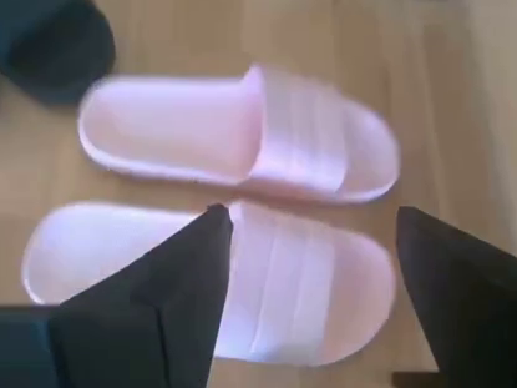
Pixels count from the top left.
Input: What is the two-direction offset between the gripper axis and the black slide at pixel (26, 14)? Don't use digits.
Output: left: eight inches / up: two inches
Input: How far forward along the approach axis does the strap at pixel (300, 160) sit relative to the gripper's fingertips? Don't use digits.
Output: seven inches
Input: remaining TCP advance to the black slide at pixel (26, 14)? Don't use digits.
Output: nine inches
